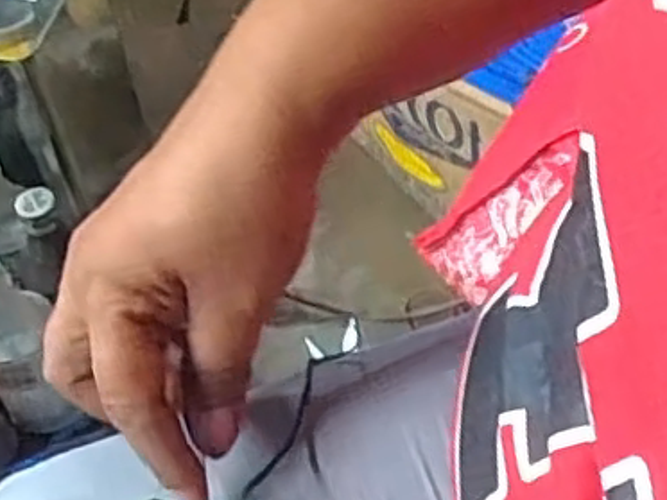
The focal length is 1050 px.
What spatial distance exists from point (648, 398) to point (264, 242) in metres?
0.160

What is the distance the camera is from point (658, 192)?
18.5 cm

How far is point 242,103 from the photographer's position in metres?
0.317

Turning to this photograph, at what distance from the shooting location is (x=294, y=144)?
315 millimetres

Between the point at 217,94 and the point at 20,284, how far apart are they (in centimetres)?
55.1

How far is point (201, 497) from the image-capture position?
0.333 meters

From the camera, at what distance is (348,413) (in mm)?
370

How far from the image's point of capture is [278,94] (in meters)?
0.314

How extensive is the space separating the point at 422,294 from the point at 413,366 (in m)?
0.527

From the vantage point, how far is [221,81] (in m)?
0.323

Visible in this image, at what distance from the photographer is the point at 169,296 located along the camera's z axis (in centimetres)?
31.9

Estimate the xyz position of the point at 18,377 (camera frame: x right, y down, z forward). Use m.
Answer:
(-0.239, 0.097, 0.795)

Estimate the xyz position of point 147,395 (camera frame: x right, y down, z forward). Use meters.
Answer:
(-0.058, 0.045, 0.325)

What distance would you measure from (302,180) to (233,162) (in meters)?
0.021

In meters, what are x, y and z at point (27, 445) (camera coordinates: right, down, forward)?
(-0.244, 0.157, 0.833)

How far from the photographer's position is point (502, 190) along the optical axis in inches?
24.56
